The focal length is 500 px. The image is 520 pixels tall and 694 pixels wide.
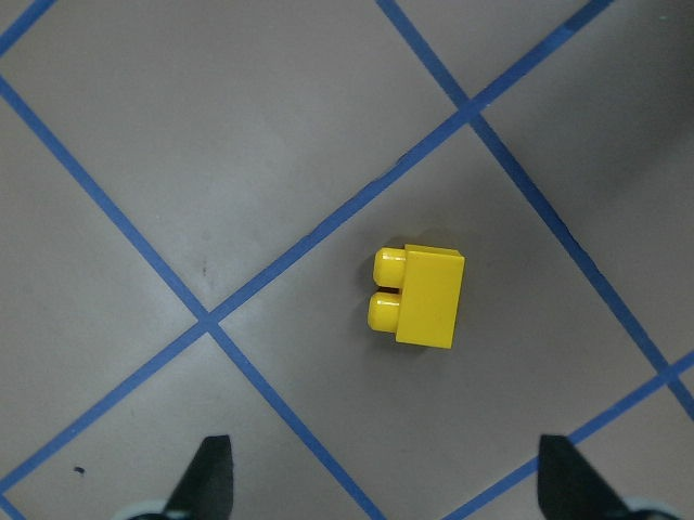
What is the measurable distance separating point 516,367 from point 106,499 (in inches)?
13.43

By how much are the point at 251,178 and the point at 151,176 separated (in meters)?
0.07

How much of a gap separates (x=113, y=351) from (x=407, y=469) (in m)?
0.24

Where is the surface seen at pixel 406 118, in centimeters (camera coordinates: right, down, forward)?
(3.8, -9.8, 34.2)

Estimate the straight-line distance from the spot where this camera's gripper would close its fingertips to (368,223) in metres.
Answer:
0.21

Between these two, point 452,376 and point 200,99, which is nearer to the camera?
point 200,99

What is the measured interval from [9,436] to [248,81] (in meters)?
0.34

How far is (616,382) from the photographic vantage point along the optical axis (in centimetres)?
37.0

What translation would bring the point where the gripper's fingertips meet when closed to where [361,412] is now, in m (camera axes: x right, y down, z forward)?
(-0.003, 0.057, 0.223)

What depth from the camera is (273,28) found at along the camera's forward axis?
1.098ft

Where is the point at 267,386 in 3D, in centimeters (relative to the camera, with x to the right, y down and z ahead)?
(-6.3, 9.4, 38.2)

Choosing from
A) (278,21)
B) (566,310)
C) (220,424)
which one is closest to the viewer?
(278,21)

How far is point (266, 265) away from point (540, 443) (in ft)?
0.83

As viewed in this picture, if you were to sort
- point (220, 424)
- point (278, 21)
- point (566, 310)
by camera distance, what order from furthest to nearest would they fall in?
1. point (220, 424)
2. point (566, 310)
3. point (278, 21)

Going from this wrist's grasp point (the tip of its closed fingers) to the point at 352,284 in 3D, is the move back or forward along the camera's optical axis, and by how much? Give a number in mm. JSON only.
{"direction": "forward", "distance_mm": 205}

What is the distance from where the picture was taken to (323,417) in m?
0.39

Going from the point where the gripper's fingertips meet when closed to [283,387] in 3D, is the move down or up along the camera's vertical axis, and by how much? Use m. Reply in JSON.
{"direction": "down", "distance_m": 0.038}

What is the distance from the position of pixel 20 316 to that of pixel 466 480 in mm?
363

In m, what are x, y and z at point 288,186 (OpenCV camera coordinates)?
(-0.043, -0.053, 0.354)

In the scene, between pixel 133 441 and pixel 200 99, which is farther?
pixel 133 441

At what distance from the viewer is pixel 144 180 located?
357 mm

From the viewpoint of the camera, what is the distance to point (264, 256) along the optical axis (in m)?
0.36

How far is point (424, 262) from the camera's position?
1.076 feet

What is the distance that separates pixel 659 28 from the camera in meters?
0.33

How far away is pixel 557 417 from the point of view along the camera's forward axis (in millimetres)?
377

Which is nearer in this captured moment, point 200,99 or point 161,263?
point 200,99

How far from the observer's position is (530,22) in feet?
1.07
